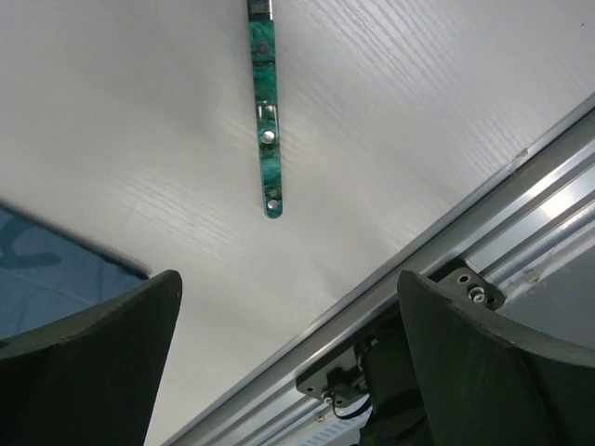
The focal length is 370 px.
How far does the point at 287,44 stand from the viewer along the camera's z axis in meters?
0.187

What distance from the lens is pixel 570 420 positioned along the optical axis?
59mm

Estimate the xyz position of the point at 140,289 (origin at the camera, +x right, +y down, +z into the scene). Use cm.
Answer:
(-5.0, 2.0, 11.7)

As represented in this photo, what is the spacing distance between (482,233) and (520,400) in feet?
0.728

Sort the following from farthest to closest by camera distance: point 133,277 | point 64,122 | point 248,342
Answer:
point 248,342 → point 133,277 → point 64,122

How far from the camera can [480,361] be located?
3.36 inches

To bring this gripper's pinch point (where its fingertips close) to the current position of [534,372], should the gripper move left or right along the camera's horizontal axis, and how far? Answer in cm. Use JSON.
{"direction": "right", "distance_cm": 4.7}

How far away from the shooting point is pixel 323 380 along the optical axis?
1.157 feet

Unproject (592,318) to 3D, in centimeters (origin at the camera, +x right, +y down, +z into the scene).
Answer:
(28.0, 8.7, 34.2)

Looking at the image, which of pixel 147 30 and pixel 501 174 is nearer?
pixel 147 30

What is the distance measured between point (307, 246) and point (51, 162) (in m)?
0.168

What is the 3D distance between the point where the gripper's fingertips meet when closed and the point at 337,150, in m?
0.104

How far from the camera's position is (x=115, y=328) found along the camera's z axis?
95 mm

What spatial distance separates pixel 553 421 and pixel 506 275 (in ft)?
0.867

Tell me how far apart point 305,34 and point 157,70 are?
79 mm

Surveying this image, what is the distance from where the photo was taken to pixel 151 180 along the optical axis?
0.733 feet

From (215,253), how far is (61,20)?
0.513 feet

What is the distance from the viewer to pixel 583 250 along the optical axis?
0.286 meters

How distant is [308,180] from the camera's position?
0.233m

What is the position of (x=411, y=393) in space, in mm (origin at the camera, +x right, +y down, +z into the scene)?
(84, 124, 267)

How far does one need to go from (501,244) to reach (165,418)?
1.190 feet

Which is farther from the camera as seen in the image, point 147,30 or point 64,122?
point 64,122

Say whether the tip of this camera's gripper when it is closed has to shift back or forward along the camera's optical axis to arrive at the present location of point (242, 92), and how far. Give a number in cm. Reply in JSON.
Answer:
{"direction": "forward", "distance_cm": 5.0}

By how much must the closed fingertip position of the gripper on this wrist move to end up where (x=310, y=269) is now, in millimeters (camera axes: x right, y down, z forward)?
(14, 13, 129)

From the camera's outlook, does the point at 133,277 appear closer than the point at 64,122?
No

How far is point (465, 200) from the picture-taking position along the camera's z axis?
255 millimetres

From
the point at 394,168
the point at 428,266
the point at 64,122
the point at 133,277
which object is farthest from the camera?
the point at 428,266
